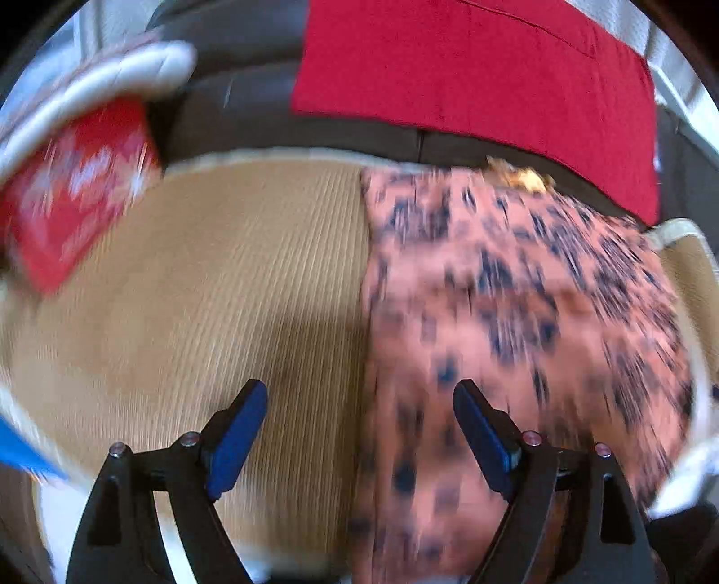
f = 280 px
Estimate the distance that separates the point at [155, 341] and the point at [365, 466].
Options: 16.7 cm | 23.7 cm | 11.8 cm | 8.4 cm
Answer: 23.7 cm
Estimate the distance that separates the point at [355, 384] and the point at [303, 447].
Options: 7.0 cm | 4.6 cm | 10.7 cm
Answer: 7.0 cm
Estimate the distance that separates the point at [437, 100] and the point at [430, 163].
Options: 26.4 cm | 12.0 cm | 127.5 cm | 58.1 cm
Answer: 12.0 cm
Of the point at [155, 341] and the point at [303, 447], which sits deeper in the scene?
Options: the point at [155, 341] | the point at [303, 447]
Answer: the point at [155, 341]
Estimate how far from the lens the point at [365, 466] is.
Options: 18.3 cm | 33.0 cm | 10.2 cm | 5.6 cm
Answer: 18.3 cm
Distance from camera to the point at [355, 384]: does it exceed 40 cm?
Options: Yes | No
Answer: No
